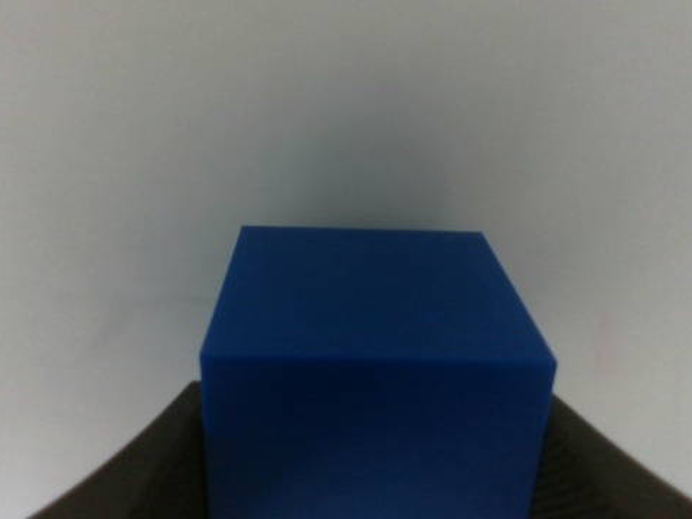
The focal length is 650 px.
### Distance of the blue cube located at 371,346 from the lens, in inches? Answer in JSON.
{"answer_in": 3.9}

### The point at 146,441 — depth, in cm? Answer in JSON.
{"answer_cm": 9.2}

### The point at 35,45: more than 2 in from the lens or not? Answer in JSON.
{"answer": true}

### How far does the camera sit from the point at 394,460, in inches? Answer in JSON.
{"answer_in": 4.1}

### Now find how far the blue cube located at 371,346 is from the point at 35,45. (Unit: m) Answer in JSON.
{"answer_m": 0.112}

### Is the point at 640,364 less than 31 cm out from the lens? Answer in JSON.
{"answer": true}

